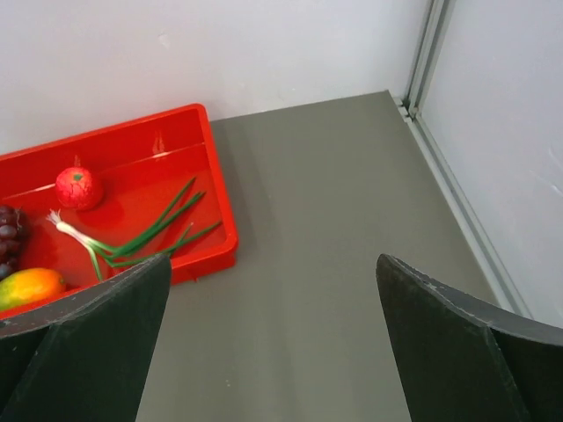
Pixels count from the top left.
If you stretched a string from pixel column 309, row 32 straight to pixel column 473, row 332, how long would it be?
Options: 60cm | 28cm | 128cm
60cm
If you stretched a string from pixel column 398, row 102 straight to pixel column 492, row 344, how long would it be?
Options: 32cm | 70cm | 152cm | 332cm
70cm
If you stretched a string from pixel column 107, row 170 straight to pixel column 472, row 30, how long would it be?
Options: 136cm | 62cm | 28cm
62cm
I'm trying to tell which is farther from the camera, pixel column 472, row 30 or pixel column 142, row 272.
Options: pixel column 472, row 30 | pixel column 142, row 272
pixel column 472, row 30
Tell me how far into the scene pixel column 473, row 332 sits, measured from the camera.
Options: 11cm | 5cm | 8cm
8cm
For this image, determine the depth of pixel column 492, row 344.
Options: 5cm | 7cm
7cm
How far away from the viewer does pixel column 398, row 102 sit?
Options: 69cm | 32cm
69cm
